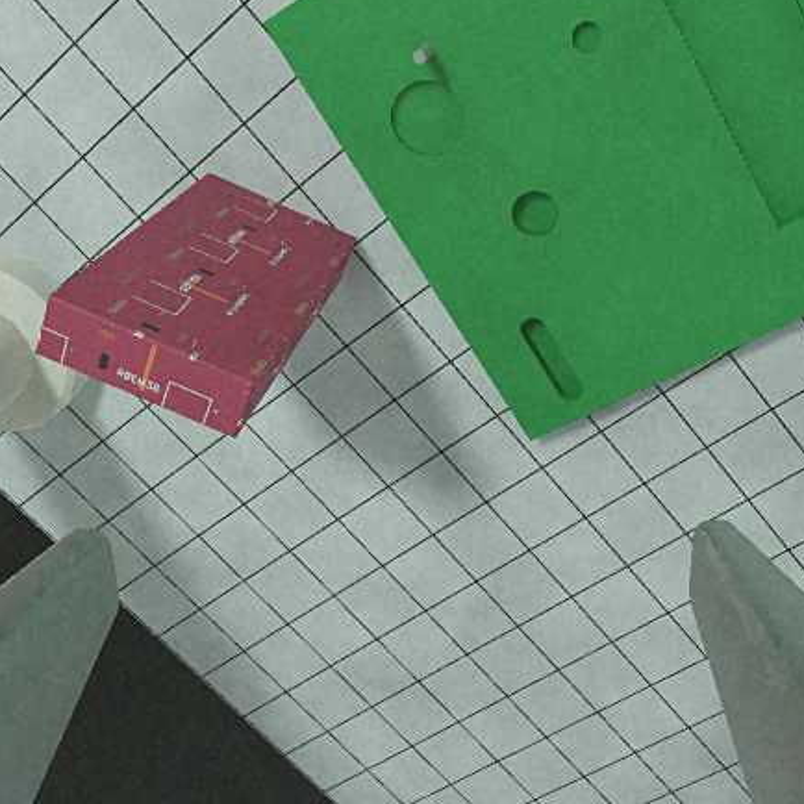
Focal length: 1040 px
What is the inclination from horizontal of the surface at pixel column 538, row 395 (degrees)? 0
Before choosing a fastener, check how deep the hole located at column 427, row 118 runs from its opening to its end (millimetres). 4
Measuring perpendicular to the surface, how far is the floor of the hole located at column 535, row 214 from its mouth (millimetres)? 8
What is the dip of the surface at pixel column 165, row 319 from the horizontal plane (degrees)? 90
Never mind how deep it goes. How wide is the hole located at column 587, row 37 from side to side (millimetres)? 12
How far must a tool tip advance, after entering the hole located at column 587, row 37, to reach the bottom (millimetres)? 4
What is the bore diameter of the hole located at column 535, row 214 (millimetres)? 20
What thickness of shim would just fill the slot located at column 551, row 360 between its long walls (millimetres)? 12
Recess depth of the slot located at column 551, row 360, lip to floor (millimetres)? 10
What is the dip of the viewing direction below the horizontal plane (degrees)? 60
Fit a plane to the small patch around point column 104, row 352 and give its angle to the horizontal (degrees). 0
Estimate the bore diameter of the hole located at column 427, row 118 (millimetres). 31
